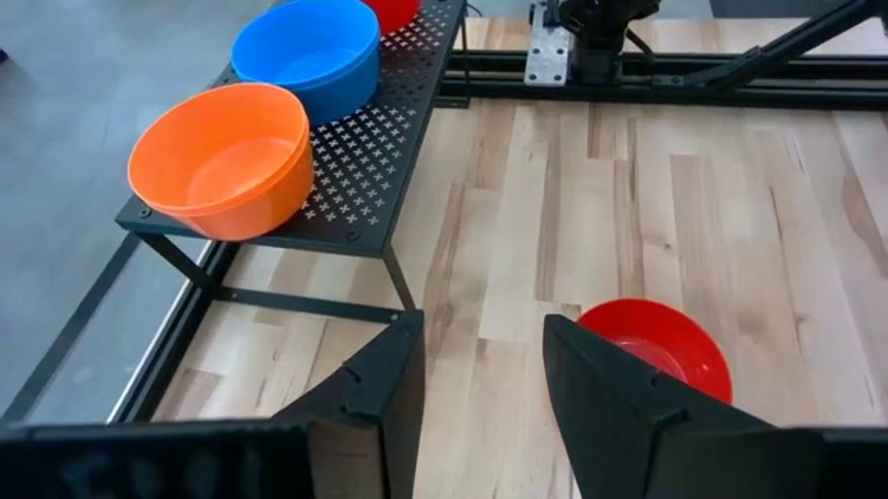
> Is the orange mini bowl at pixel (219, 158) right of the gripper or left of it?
left
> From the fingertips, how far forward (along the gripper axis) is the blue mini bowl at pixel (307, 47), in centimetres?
34.5
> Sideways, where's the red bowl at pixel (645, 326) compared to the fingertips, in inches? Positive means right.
+5.9
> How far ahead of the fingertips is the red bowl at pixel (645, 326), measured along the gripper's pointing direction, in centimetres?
22.7
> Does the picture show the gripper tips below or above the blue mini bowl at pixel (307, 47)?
below
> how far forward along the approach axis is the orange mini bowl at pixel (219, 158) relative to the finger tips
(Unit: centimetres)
24.9
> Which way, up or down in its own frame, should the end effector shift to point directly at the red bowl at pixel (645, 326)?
down
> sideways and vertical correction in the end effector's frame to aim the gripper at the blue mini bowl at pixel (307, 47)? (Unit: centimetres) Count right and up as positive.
[-13.8, +9.3]
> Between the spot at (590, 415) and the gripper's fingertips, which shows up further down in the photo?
the spot at (590, 415)
